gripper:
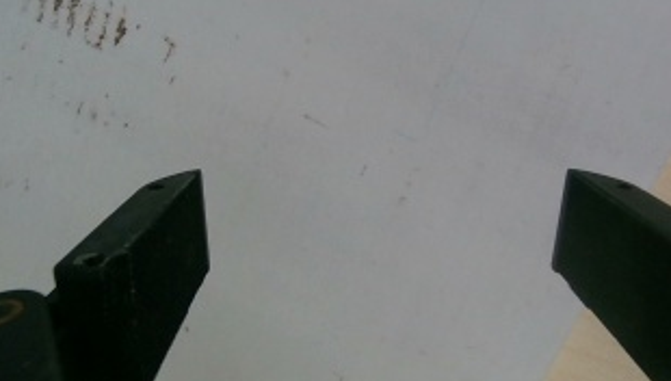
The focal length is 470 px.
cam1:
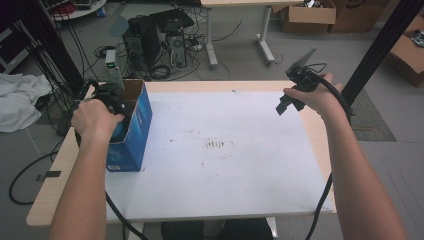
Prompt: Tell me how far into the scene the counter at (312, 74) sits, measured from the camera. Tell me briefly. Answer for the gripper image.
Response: 0.266 m or so.

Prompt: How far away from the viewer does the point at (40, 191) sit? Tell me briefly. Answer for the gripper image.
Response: It's 0.305 m away.

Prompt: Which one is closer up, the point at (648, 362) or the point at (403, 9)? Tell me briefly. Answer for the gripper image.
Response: The point at (648, 362), I think.

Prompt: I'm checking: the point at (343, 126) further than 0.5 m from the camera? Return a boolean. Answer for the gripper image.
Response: False

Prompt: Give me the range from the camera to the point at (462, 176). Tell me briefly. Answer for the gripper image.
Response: Somewhere near 0.261 m.

